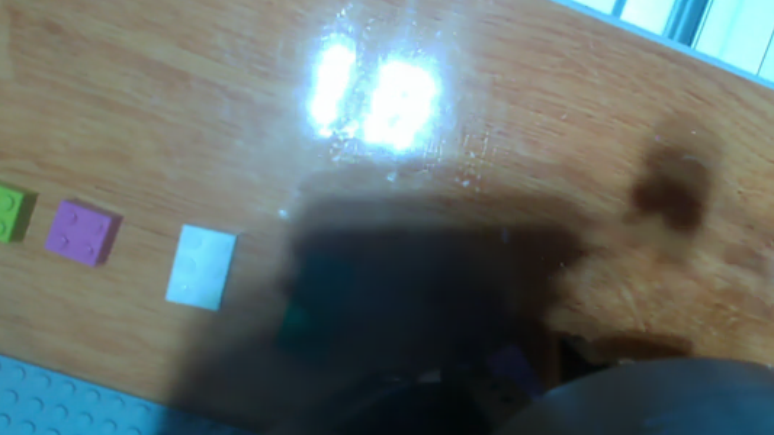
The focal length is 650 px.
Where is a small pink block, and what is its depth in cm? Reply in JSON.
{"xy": [82, 237], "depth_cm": 20.0}
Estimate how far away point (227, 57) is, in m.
0.21
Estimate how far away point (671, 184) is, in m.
0.22
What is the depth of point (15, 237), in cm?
20.3
